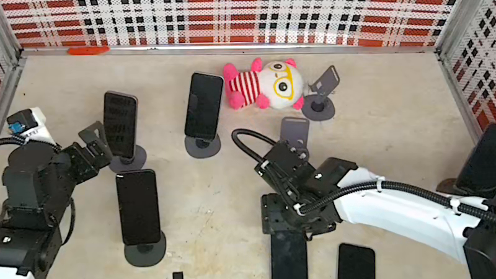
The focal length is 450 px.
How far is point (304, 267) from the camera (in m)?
0.838
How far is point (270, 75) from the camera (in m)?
1.084
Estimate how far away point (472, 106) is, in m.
1.160
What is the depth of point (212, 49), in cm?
129.0
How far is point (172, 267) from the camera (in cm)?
86.9
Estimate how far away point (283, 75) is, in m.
1.075
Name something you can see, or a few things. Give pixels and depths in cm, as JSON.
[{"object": "black phone", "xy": [355, 268], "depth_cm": 85.5}, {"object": "black phone", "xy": [121, 110], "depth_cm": 92.4}, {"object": "black phone", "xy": [205, 95], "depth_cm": 94.6}, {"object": "grey phone stand", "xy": [137, 163], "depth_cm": 101.3}, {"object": "grey phone stand", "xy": [196, 147], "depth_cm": 103.8}, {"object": "pink striped plush toy", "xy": [279, 84], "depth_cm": 105.8}]
